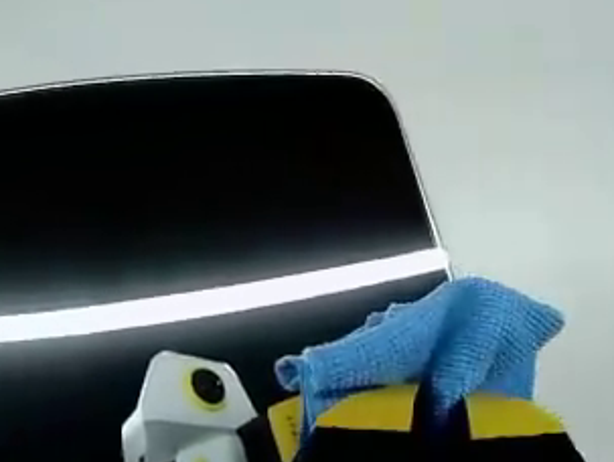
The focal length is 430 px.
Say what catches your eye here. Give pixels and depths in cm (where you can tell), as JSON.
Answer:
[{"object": "dark rectangular mirror", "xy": [130, 286]}, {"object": "white table", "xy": [434, 1], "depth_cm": 21.5}, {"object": "blue cleaning cloth", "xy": [444, 345], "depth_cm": 11.1}]

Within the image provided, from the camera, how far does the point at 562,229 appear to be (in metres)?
0.177

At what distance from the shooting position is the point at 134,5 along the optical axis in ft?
0.525

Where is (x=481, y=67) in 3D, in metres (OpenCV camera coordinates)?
(0.089, -0.088, 0.204)

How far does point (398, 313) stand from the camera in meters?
0.120

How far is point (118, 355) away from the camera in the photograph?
11.4 cm

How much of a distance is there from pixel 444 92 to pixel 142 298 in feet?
0.515

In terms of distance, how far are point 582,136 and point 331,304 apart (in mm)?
185

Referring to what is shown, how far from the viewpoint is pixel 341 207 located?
14.9cm

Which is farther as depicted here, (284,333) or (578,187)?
(578,187)

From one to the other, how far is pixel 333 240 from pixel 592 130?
0.188 meters

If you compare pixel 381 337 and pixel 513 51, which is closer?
pixel 381 337

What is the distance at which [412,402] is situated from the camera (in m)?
0.103

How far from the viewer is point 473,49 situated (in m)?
0.208

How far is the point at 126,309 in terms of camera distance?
0.390ft

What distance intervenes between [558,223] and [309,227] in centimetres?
12.2

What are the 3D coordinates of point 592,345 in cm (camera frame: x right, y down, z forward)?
(12.5, 5.4, 15.8)

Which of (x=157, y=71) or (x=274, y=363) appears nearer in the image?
(x=274, y=363)
